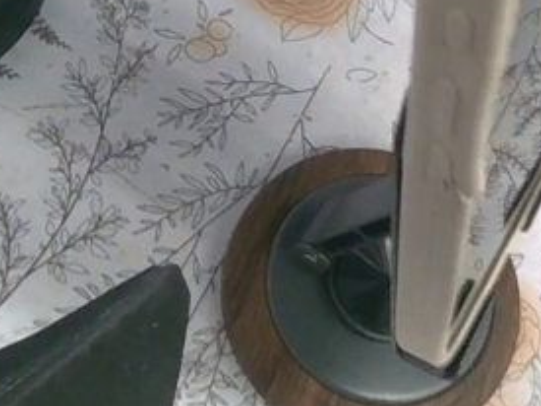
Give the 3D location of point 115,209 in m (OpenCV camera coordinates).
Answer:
(-0.043, 0.002, 0.257)

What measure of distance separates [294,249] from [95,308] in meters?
0.127

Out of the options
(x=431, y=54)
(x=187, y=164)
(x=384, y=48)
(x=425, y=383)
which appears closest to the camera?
(x=431, y=54)

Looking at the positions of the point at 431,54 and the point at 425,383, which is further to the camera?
the point at 425,383

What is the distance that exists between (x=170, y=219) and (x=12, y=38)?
7.1 cm

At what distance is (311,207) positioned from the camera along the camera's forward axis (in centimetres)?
25.9

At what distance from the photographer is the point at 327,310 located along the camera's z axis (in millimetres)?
244

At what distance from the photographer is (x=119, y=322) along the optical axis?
12.5 cm

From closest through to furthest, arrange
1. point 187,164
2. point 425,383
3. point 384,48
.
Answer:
point 425,383 < point 187,164 < point 384,48

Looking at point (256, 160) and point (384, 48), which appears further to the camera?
point (384, 48)

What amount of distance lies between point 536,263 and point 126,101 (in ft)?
0.466

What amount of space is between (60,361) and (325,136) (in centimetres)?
18.2

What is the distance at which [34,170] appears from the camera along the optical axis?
25.7 centimetres

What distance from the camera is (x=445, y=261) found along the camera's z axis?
136 mm

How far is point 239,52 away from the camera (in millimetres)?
285

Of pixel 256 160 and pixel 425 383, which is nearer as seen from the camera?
pixel 425 383

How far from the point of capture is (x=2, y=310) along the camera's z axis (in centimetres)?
24.1

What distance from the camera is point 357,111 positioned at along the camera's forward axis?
0.285m

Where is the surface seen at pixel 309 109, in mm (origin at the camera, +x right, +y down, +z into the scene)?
(14, -31, 282)

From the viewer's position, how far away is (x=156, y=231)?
0.842 feet

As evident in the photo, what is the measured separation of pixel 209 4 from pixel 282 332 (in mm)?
115

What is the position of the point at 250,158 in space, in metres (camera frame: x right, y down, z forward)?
(-0.005, -0.014, 0.271)

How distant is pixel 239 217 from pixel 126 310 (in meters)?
0.135
